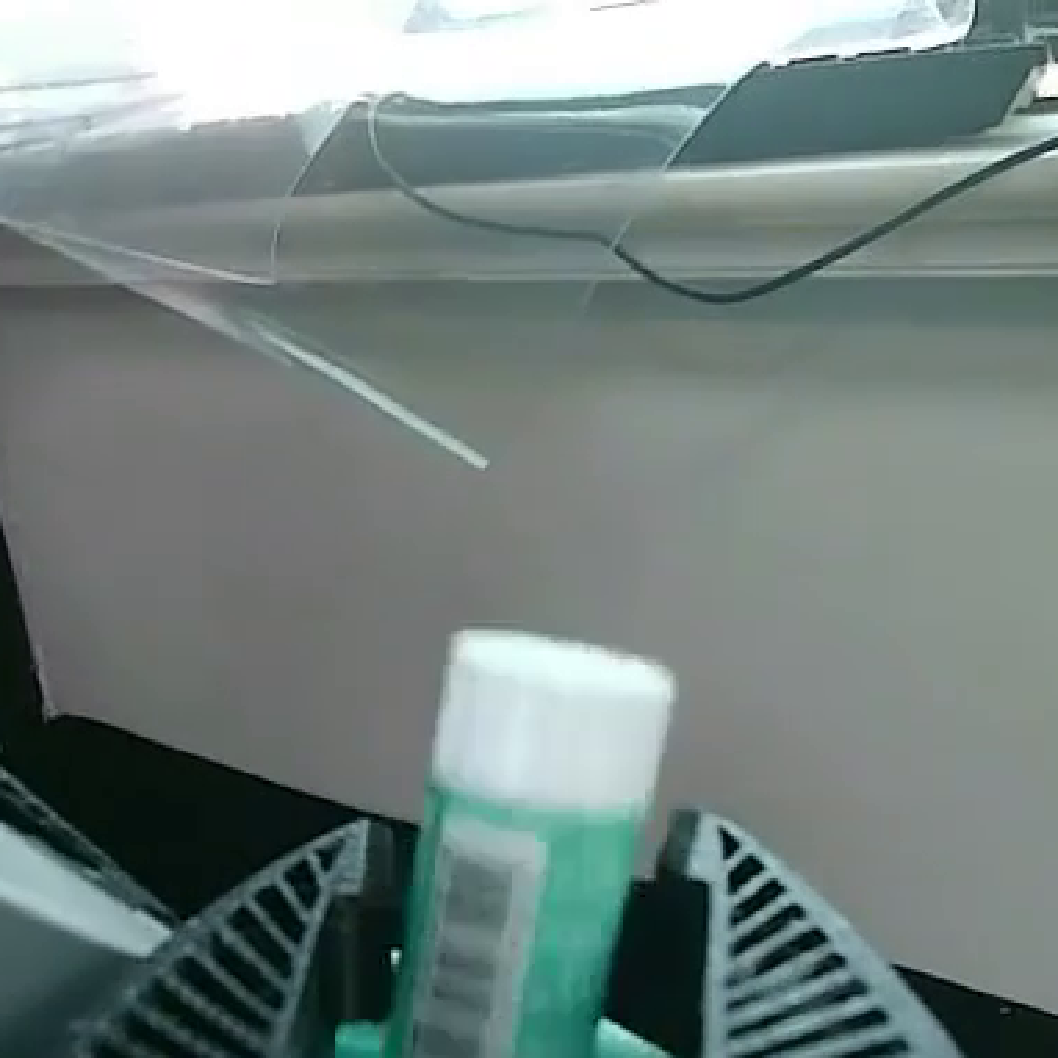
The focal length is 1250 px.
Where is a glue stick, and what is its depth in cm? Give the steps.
Pixel: (510, 945)
Endpoints: (403, 960), (601, 1000)
Apparent span = sqrt((601 - 403)^2 + (1000 - 960)^2) = 202 px
True span: about 1.9 cm
Distance from the camera = focal length * true span / apparent span = 1250 * 1.9 / 202 = 11.8 cm
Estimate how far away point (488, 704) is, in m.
0.115
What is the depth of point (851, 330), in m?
0.377
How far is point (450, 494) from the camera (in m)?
0.499
